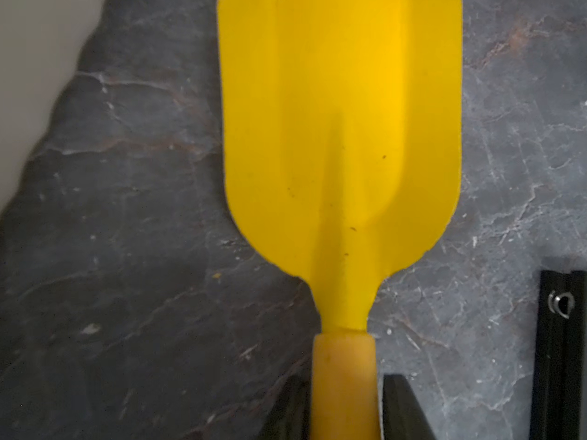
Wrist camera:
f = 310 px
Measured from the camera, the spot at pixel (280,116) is 9 centimetres away.
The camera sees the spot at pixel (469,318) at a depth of 12 centimetres.
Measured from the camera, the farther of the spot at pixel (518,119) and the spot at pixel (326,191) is the spot at pixel (518,119).
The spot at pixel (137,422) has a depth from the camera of 9 centimetres.
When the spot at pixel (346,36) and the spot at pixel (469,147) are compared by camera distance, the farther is the spot at pixel (469,147).
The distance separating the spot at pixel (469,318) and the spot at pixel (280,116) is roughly 10 centimetres.
